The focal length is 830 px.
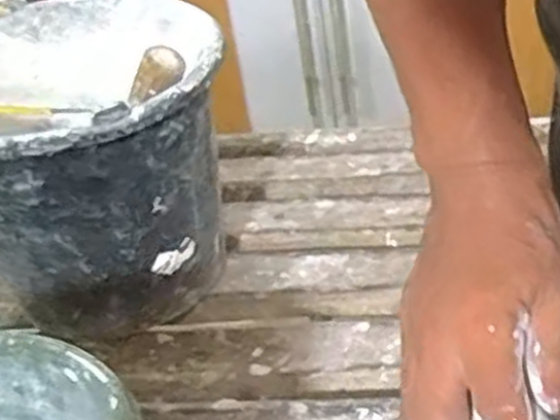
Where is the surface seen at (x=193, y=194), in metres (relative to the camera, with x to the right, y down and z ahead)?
(-0.067, -0.013, 0.711)

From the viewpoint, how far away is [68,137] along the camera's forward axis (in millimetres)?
596

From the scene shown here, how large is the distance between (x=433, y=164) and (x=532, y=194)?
1.90 inches

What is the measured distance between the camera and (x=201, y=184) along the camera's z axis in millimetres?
720

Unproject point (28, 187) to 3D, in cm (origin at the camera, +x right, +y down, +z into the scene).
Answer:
(-17.6, -1.5, 63.6)

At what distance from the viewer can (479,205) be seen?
345 millimetres

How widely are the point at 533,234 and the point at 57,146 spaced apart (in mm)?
369

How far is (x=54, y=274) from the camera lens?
69.6cm

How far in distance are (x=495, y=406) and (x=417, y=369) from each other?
43 millimetres

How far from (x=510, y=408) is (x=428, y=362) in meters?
0.042

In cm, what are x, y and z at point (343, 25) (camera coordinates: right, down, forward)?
(20.8, -56.7, 255.3)

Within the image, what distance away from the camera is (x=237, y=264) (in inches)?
32.14

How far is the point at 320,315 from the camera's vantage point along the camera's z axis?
749mm

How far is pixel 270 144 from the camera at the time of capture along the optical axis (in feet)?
3.329

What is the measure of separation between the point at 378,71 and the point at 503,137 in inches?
90.87

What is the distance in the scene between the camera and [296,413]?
2.061 ft

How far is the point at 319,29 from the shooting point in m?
2.562
